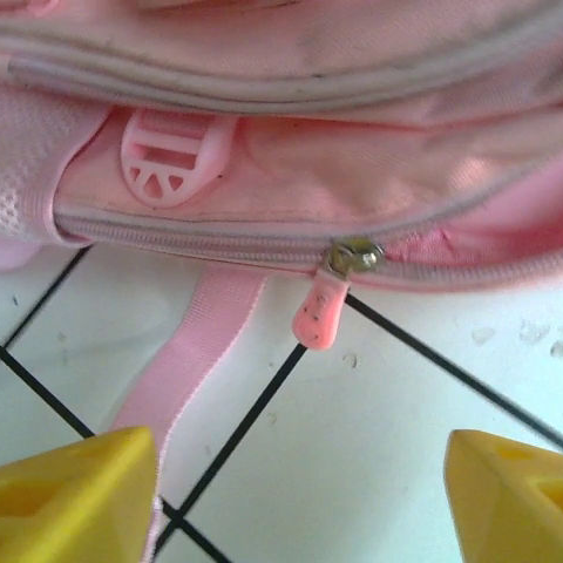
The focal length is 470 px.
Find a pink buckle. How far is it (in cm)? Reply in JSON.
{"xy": [173, 158], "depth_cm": 14.0}
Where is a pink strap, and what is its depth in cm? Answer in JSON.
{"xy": [196, 352], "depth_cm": 17.4}
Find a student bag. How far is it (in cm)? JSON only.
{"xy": [307, 70], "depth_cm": 11.9}
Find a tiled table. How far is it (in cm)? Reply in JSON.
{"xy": [448, 409], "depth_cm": 15.9}
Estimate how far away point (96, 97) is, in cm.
14.3
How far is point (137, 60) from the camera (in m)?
0.129
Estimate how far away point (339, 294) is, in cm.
14.2
